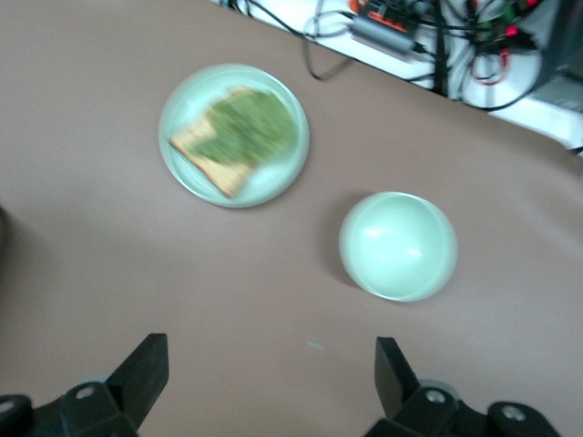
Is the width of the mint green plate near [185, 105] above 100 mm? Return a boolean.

True

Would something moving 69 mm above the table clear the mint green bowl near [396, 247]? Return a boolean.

True

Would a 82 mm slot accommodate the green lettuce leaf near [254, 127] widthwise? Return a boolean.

False

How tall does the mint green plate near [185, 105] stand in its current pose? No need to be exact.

20 mm.

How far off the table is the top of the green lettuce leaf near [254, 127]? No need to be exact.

42 mm.

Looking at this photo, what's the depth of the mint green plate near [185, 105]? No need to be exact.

507 mm.

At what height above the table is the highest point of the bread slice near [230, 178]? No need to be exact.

29 mm.

